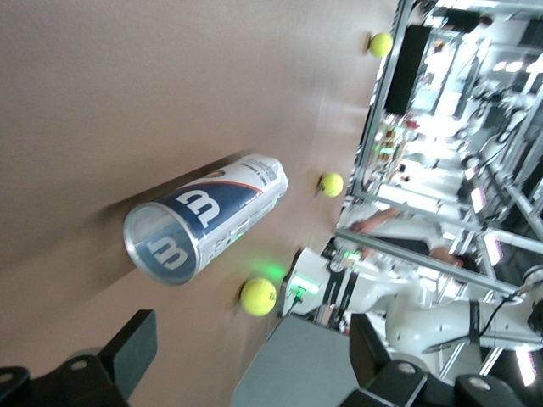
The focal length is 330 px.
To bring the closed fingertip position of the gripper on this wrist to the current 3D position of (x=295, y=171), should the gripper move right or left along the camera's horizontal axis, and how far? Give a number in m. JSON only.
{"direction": "right", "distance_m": 0.056}

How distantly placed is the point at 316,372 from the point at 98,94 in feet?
3.016

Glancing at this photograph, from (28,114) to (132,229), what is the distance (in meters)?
0.117

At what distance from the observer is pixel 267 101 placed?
1.522 ft

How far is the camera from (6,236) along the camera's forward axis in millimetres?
190

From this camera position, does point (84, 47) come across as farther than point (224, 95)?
No

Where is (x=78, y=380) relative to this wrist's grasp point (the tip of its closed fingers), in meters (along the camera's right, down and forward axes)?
(-0.048, -0.011, -0.067)

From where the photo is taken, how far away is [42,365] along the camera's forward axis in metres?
0.242

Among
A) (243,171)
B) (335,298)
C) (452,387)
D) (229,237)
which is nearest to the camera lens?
(452,387)

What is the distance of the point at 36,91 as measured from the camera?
181 mm

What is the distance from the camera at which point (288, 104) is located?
54.1 cm

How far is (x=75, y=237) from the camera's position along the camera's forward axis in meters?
0.234

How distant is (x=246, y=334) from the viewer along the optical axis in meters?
0.736

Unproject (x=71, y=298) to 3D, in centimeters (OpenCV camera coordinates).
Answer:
(-15.4, 6.9, 24.8)

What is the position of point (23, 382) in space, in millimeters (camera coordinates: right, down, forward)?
(-75, 52, 97)

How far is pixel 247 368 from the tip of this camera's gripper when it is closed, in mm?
780

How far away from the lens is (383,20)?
1116 millimetres

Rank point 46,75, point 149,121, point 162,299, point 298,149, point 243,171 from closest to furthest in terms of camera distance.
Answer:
point 46,75 → point 149,121 → point 243,171 → point 162,299 → point 298,149

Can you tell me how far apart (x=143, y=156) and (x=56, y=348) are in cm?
16.3

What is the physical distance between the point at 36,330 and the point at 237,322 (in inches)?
17.86

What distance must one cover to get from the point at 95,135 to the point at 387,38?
0.991 m

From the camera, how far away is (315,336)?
1.011 m

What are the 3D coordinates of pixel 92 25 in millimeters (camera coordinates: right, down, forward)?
(-110, -111, 199)

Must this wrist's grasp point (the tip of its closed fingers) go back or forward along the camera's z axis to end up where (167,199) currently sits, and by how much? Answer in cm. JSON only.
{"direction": "forward", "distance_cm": 10.7}

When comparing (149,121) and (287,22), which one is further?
(287,22)

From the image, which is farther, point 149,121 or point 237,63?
point 237,63

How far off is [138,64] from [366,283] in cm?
85.1
